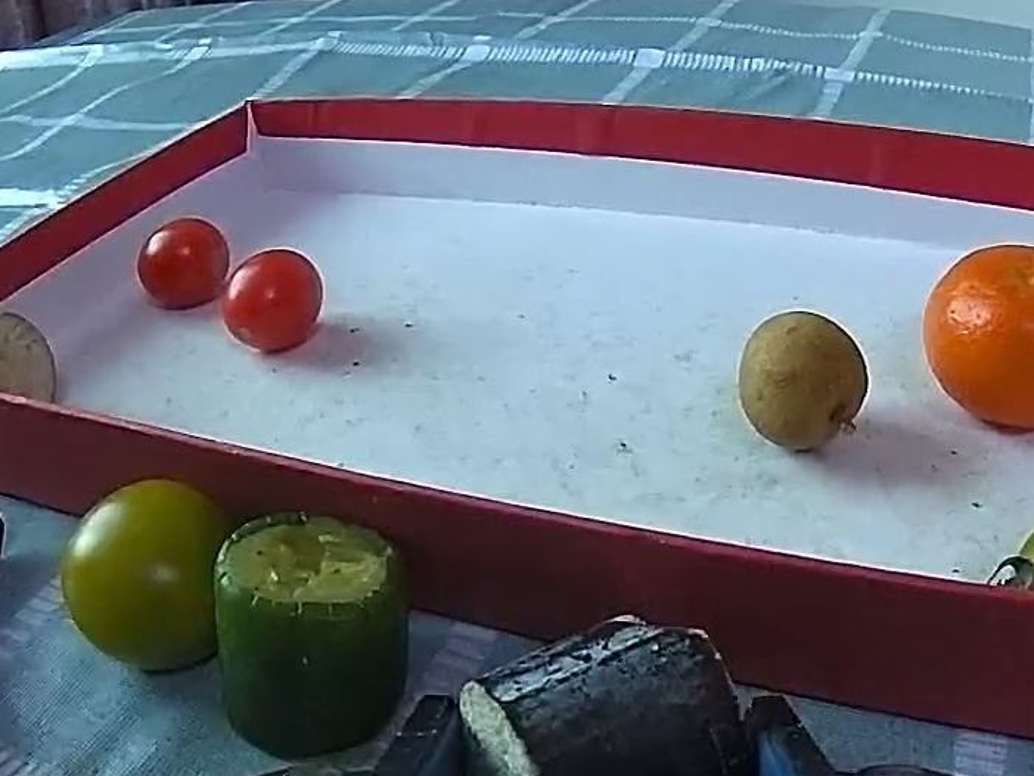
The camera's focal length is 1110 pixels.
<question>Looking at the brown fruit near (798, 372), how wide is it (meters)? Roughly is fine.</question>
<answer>Approximately 0.03 m</answer>
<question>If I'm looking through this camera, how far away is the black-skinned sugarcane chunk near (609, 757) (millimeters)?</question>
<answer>Approximately 124 mm</answer>
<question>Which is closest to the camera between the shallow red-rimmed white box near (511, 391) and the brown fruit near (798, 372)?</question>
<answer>The brown fruit</answer>
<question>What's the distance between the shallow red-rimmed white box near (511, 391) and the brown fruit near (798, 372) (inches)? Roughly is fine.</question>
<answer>Approximately 3 in</answer>
